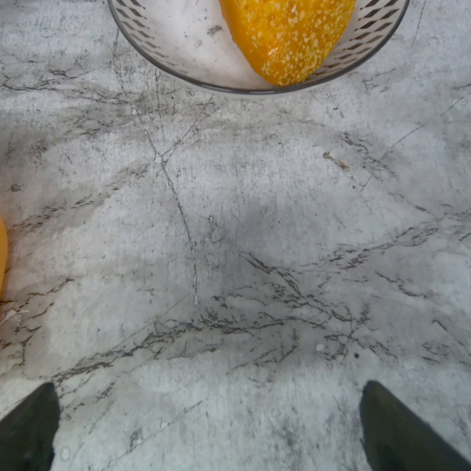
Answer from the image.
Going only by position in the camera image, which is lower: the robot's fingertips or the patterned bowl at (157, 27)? The robot's fingertips
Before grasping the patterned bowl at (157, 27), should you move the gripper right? No
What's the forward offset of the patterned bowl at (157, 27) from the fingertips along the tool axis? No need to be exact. Around 21 centimetres
